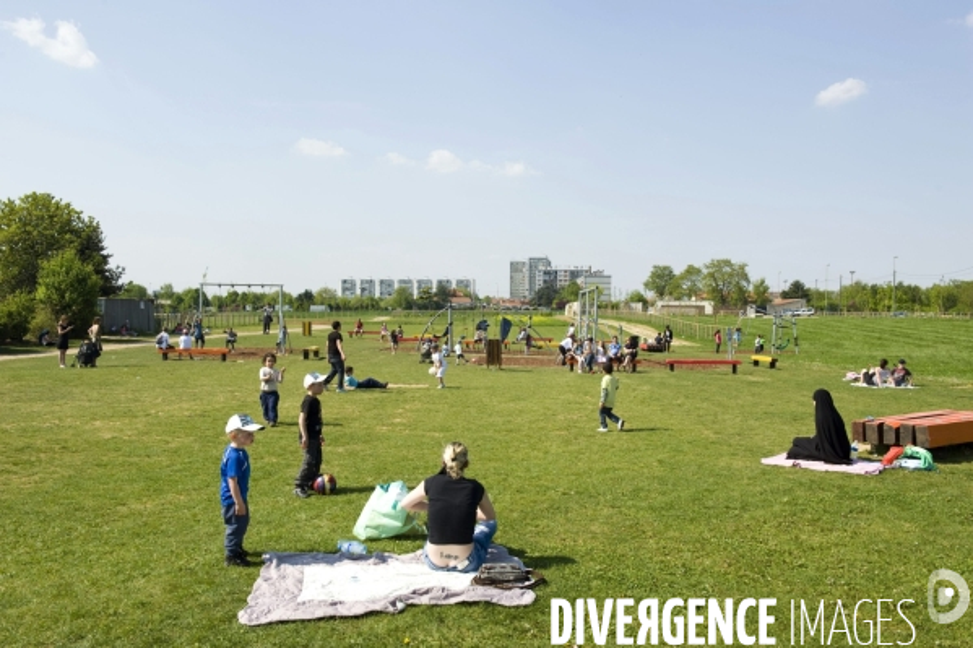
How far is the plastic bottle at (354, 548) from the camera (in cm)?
771.9
